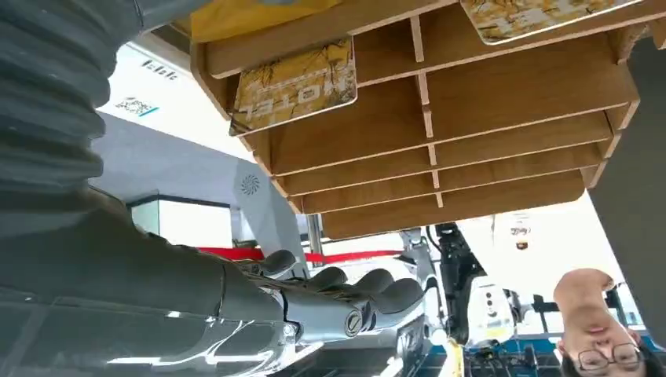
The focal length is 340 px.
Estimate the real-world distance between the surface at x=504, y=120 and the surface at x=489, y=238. 87.1cm
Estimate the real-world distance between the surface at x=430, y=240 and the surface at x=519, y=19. 203.0cm
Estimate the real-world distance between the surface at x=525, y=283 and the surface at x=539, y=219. 20.1cm
